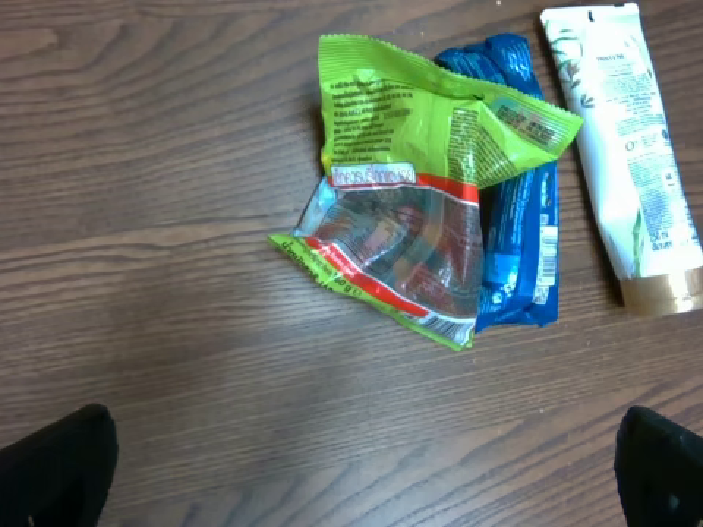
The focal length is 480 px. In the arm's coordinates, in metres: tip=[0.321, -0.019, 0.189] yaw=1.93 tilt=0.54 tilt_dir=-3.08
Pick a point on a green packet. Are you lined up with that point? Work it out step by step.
Green packet: pixel (437, 132)
Where the gripper would land: (299, 336)
Gap right in the image ≈ 0.065 m
Gap up in the image ≈ 0.110 m
Image right, in the arm's axes = (cos(yaw), sin(yaw)) = (cos(1.93), sin(1.93)) = (-0.352, 0.936)
Image up, in the arm's axes = (-sin(yaw), cos(yaw)) = (-0.936, -0.352)
Move = gap right × image right + gap up × image up = 0.065 × (-0.352, 0.936) + 0.110 × (-0.936, -0.352) = (-0.126, 0.022) m
Goal = tip + move = (0.321, -0.019) + (-0.126, 0.022) = (0.195, 0.003) m
Distance to move = √((-0.126)² + 0.022²) = 0.128 m
Lined up (within 0.02 m)? 0.128 ≥ 0.02, so no
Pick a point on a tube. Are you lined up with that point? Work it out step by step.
Tube: pixel (593, 31)
Where the gripper would land: (299, 336)
Gap right in the image ≈ 0.191 m
Gap up in the image ≈ 0.204 m
Image right, in the arm's axes = (cos(yaw), sin(yaw)) = (cos(1.93), sin(1.93)) = (-0.352, 0.936)
Image up, in the arm's axes = (-sin(yaw), cos(yaw)) = (-0.936, -0.352)
Move = gap right × image right + gap up × image up = 0.191 × (-0.352, 0.936) + 0.204 × (-0.936, -0.352) = (-0.258, 0.107) m
Goal = tip + move = (0.321, -0.019) + (-0.258, 0.107) = (0.063, 0.088) m
Distance to move = √((-0.258)² + 0.107²) = 0.279 m
Lined up (within 0.02 m)? 0.279 ≥ 0.02, so no
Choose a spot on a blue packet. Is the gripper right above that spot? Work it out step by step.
Blue packet: pixel (519, 299)
Where the gripper would land: (299, 336)
Gap right in the image ≈ 0.130 m
Gap up in the image ≈ 0.024 m
Image right, in the arm's axes = (cos(yaw), sin(yaw)) = (cos(1.93), sin(1.93)) = (-0.352, 0.936)
Image up, in the arm's axes = (-sin(yaw), cos(yaw)) = (-0.936, -0.352)
Move = gap right × image right + gap up × image up = 0.130 × (-0.352, 0.936) + 0.024 × (-0.936, -0.352) = (-0.068, 0.113) m
Goal = tip + move = (0.321, -0.019) + (-0.068, 0.113) = (0.253, 0.094) m
Distance to move = √((-0.068)² + 0.113²) = 0.132 m
Lined up (within 0.02 m)? 0.132 ≥ 0.02, so no
